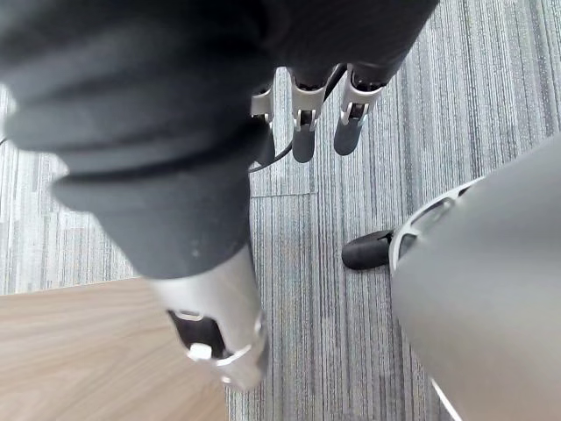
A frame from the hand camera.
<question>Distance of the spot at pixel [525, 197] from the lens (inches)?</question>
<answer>I'd say 6.2 in.</answer>
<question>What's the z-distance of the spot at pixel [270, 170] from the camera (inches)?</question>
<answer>Close to 26.1 in.</answer>
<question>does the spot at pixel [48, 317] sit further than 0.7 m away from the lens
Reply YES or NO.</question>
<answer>NO</answer>
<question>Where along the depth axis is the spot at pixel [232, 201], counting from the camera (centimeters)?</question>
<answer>6.2 cm.</answer>
